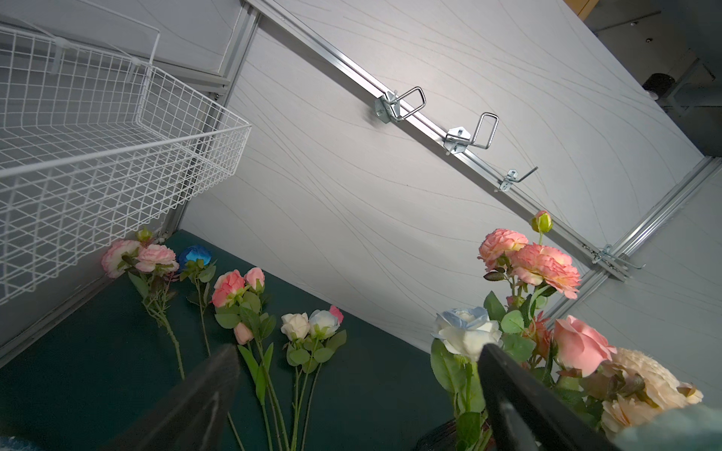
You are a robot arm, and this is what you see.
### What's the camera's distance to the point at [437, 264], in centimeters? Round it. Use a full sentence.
The depth of the point at [437, 264] is 79 centimeters.

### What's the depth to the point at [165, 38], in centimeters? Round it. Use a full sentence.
The point at [165, 38] lies at roughly 40 centimeters from the camera.

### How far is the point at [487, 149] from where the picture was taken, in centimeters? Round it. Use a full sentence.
The camera sees the point at [487, 149] at a depth of 66 centimeters.

